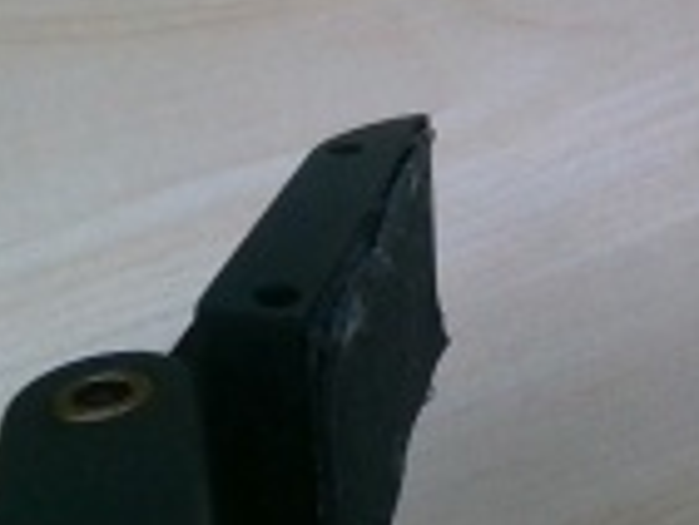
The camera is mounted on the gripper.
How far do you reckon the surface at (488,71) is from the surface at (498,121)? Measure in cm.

~1.0 centimeters.

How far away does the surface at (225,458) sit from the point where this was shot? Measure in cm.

~7.9 centimeters.

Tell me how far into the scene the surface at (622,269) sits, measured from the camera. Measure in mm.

~155 millimeters.

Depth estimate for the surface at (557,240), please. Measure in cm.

~15.8 centimeters.

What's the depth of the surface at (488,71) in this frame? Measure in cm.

~17.2 centimeters.

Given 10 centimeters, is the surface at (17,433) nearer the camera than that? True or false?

True.

